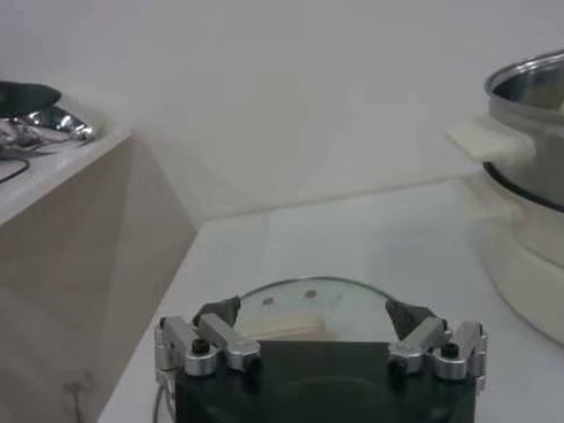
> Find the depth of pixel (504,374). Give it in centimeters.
Roughly 32.7 cm
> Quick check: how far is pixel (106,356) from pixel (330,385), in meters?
Roughly 1.007 m
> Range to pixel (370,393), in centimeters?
Roughly 12.9 cm
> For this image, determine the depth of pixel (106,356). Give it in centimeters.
Roughly 97.5 cm
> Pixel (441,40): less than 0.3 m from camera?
No
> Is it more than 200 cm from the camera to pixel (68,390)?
No
